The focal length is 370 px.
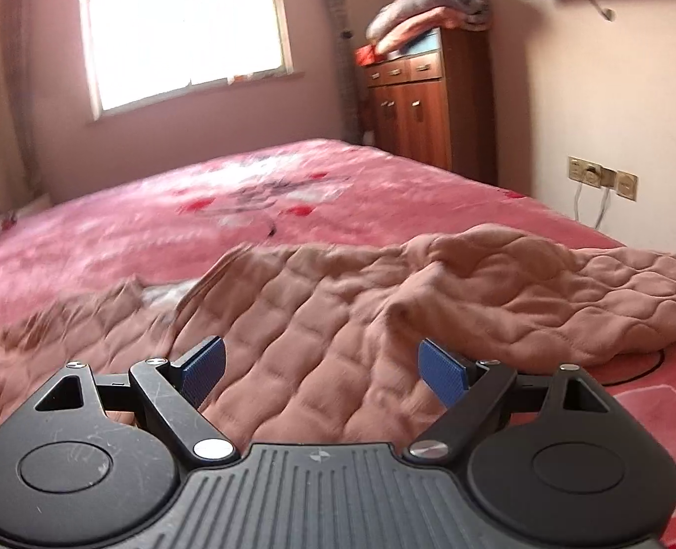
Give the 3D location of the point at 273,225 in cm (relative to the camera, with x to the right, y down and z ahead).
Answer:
(-8.1, -6.1, 45.3)

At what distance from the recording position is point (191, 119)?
193.9 cm

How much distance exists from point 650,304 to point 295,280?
0.919ft

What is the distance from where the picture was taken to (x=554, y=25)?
3.128 feet

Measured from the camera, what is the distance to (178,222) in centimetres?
52.2

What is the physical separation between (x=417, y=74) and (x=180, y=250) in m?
1.47

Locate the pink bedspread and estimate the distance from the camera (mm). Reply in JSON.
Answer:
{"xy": [155, 227], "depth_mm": 525}

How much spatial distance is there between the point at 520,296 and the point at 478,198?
0.832 feet

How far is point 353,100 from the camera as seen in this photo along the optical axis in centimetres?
205.6

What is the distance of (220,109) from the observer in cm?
196.0

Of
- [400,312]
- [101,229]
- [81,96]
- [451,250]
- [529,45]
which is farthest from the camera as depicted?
[81,96]

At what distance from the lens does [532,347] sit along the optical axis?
0.624 ft

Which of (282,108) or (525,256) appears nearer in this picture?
(525,256)

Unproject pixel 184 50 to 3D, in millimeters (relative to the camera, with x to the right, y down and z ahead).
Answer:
(-931, -1351, 1791)

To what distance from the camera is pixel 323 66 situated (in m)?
1.99

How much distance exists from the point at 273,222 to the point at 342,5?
6.722 feet

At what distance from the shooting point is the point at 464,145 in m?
1.41

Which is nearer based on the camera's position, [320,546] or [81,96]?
[320,546]
